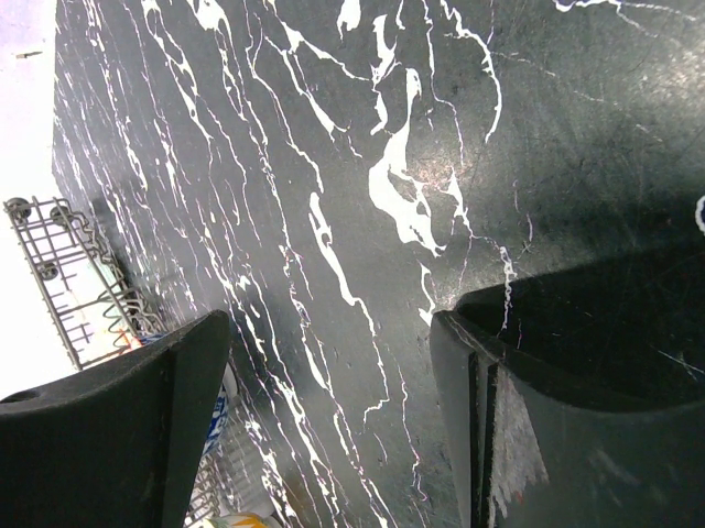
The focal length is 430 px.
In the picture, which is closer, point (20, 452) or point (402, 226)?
point (20, 452)

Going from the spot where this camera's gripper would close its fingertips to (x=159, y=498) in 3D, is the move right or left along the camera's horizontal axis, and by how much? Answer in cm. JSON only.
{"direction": "left", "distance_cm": 3.3}

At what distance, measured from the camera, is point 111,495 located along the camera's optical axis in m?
0.073

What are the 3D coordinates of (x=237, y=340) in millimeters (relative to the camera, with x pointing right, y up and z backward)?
(-88, -55, -330)

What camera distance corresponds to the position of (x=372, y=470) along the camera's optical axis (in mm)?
233

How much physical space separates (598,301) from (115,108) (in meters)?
0.404

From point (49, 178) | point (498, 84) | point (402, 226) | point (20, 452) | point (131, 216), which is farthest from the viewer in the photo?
point (49, 178)

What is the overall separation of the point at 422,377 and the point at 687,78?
127 millimetres

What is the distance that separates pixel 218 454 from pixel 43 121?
0.577 metres

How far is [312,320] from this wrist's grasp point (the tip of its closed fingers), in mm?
81

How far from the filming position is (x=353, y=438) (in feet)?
0.783

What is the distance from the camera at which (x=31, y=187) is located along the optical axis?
80.2 cm

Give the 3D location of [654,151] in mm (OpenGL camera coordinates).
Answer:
(63, 24, -89)

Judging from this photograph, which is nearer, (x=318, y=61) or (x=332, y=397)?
(x=318, y=61)

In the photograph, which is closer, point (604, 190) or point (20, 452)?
point (20, 452)

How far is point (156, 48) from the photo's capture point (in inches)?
10.38

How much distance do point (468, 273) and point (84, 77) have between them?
44.9 cm

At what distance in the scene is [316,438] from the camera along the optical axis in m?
0.277

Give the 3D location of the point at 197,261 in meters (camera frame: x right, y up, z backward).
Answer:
(-0.122, 0.005, -0.339)

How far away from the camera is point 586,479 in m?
0.060

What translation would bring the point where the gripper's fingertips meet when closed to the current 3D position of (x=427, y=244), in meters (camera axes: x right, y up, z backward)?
(0.033, 0.025, 0.002)

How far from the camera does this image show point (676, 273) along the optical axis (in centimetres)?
9.3

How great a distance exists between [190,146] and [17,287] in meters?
0.732

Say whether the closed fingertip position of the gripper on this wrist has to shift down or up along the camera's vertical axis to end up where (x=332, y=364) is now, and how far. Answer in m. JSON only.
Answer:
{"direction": "down", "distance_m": 0.034}

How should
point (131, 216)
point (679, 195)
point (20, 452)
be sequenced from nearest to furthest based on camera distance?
1. point (20, 452)
2. point (679, 195)
3. point (131, 216)

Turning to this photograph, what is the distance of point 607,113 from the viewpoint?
93 millimetres

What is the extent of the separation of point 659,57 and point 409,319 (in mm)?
111
